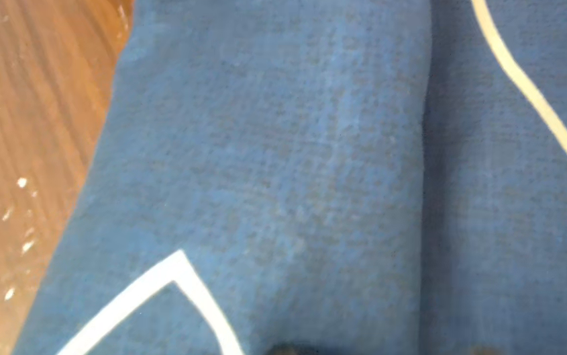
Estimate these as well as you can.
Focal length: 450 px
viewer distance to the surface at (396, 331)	10.3 cm
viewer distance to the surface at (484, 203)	13.0 cm
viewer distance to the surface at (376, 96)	11.2 cm
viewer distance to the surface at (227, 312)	10.0 cm
